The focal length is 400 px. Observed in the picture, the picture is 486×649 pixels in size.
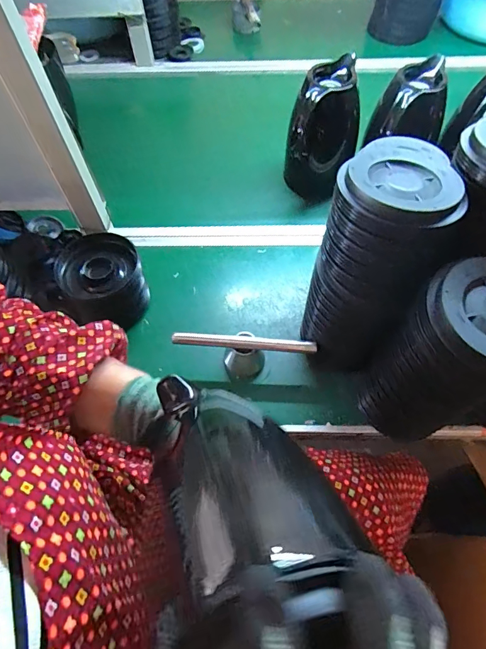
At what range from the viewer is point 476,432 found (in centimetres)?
56.5

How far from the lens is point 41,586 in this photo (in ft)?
0.724

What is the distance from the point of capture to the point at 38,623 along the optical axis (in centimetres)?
21.1

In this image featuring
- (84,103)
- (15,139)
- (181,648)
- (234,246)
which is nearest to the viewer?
(181,648)

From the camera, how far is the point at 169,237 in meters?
0.742

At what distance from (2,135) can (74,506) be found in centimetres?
55.0

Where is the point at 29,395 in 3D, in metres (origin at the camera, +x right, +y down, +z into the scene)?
(-0.186, 0.062, 0.353)

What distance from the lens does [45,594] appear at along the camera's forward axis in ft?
0.724

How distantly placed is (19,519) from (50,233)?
0.613m

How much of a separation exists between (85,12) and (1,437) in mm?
993

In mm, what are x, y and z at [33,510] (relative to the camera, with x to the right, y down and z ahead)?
(-126, 111, 242)

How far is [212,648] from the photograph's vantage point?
0.160 metres

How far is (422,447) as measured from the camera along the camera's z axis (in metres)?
0.870

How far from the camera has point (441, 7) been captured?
100.7cm

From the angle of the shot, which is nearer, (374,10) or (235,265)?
(235,265)

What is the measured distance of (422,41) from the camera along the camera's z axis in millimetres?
1067

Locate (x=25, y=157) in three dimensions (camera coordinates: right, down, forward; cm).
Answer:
(-33.1, -25.3, 61.3)

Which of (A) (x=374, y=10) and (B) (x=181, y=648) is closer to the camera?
(B) (x=181, y=648)

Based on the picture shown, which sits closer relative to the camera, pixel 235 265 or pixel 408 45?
pixel 235 265

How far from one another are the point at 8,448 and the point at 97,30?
1045 mm

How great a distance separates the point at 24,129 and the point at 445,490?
98.2cm

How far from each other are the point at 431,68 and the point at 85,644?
82.7 cm

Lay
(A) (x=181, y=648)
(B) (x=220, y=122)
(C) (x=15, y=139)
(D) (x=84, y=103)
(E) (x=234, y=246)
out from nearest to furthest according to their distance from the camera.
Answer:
(A) (x=181, y=648), (C) (x=15, y=139), (E) (x=234, y=246), (D) (x=84, y=103), (B) (x=220, y=122)
